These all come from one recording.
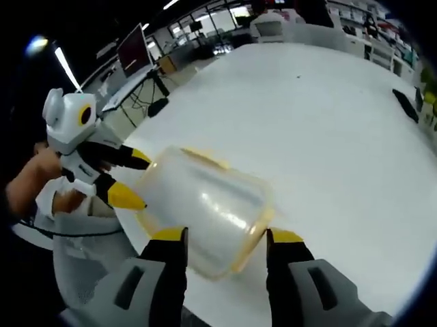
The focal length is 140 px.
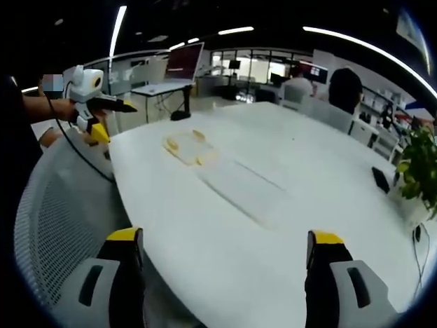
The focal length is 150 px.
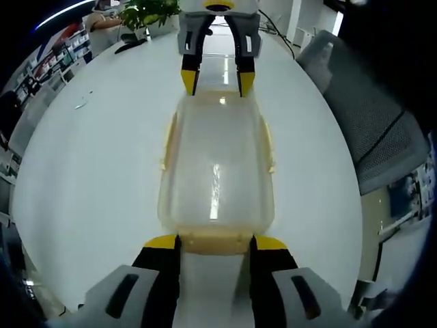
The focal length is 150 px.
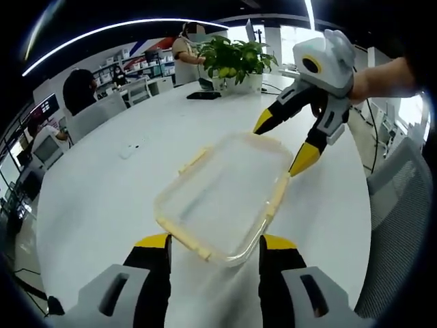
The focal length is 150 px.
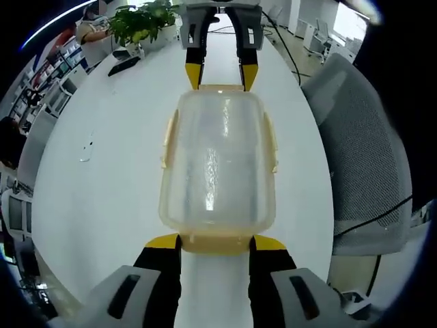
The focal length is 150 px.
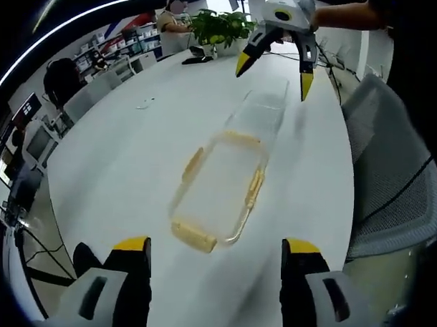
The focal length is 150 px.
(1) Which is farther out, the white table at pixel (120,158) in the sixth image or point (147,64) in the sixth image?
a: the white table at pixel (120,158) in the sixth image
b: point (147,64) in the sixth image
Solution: b
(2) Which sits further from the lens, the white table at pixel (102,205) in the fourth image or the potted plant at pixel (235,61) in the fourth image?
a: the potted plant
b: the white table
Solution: a
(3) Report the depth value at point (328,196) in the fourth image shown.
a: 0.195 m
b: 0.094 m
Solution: a
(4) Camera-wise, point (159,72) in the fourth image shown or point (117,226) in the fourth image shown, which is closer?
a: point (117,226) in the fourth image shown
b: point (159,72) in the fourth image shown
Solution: a
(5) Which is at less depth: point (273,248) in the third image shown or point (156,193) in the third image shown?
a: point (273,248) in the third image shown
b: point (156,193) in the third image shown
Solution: a
